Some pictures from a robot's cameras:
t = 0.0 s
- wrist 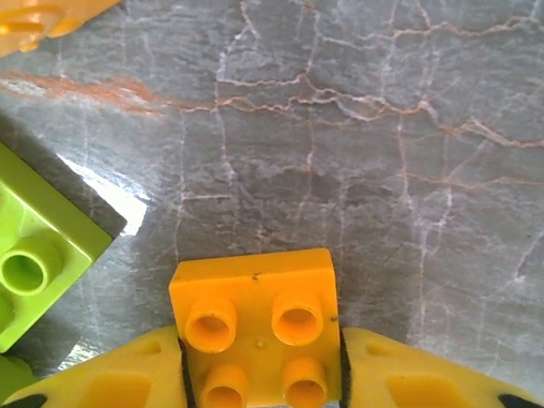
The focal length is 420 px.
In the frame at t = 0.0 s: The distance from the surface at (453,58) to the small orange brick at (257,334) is 6.3 cm.
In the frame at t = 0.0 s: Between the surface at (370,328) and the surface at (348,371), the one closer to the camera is the surface at (348,371).
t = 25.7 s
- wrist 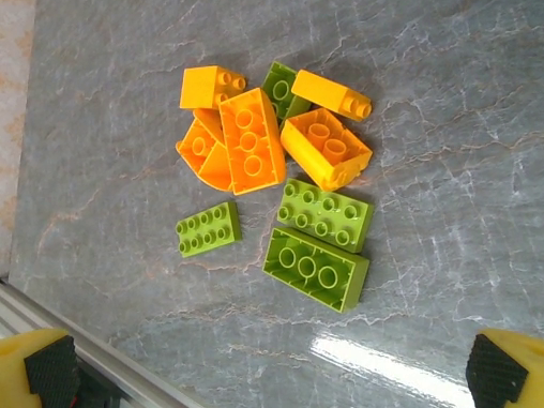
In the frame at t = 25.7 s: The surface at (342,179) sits 25.0 cm from the camera.
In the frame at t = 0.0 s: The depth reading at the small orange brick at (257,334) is 8.3 cm.
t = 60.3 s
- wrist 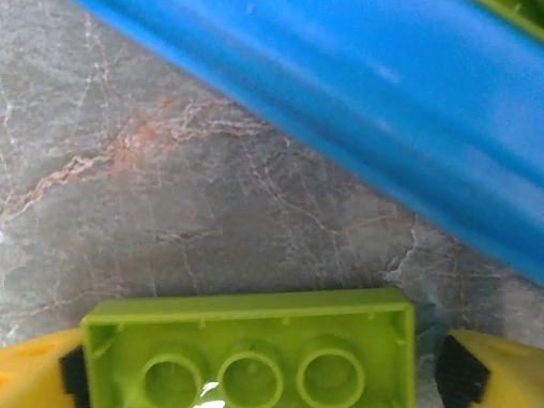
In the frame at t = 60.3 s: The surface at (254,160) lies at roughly 9.0 cm from the camera.
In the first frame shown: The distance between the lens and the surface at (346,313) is 9.2 cm.
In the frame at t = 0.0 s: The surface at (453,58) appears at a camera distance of 7.3 cm.
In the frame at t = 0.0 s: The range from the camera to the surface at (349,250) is 8.7 cm.
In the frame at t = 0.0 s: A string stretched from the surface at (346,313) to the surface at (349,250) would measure 1.5 cm.
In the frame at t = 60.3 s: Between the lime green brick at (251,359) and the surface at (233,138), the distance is 4.6 cm.
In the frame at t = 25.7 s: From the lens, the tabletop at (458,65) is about 22.9 cm away.
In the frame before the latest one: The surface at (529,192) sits 20.6 cm from the camera.
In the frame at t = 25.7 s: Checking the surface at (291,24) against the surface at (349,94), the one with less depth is the surface at (349,94).
